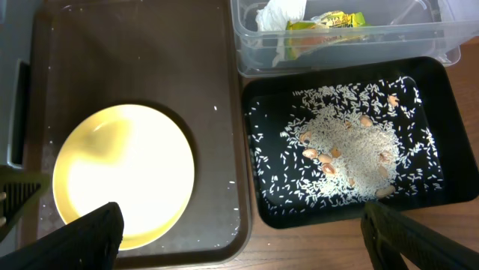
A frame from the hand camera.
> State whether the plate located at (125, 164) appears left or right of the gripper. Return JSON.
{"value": "left"}
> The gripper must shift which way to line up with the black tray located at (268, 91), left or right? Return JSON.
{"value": "right"}
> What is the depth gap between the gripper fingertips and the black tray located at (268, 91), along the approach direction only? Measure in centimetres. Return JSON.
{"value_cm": 27}
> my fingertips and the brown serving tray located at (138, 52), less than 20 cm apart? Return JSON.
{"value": false}
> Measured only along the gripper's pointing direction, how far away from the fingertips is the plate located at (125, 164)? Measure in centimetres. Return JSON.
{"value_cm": 21}
